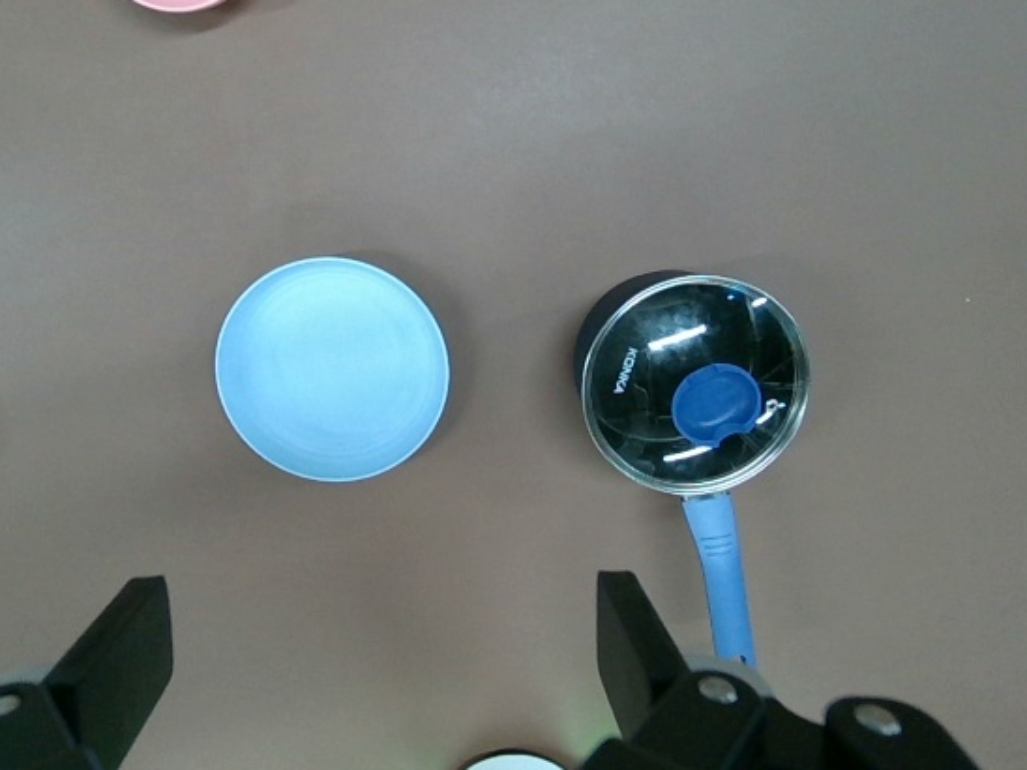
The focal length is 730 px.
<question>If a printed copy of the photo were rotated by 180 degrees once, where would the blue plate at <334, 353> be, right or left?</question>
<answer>right</answer>
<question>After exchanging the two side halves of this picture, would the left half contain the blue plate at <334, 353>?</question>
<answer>no</answer>
